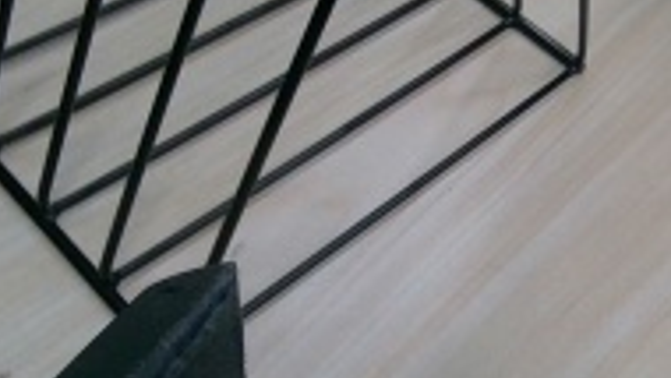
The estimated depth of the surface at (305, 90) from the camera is 11.3 inches.
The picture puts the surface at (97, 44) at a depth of 11.5 inches.
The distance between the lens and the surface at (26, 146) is 10.3 inches.
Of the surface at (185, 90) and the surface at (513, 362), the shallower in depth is the surface at (513, 362).
